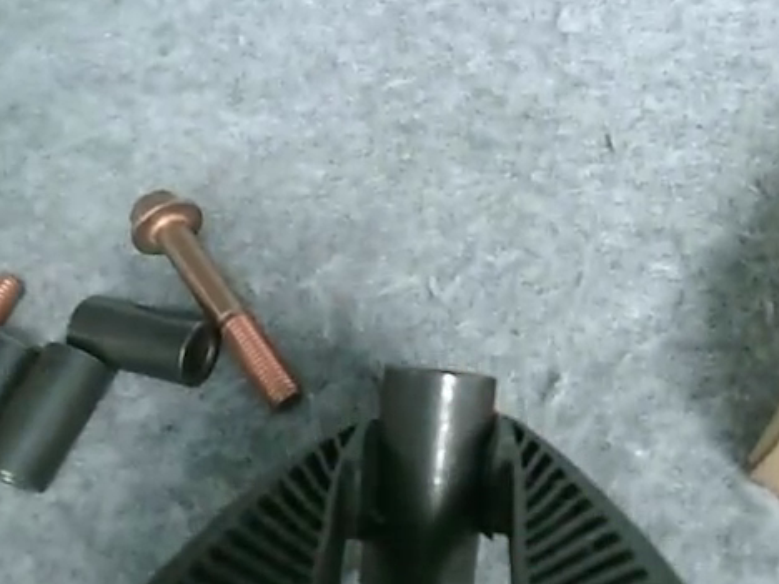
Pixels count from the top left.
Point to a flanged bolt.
(212, 296)
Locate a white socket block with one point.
I don't see any white socket block in this image.
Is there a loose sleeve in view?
Yes.
